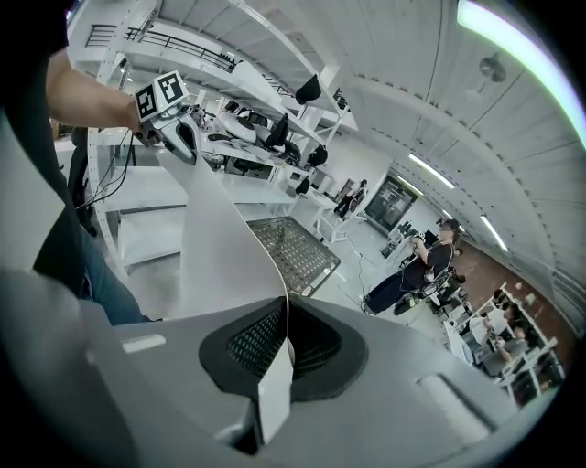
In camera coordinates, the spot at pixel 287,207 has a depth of 6.6 ft.
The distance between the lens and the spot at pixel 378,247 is 13.4 ft.
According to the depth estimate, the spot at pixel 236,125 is 2.9 ft from the camera.
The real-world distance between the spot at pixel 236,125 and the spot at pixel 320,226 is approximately 5.2 ft.
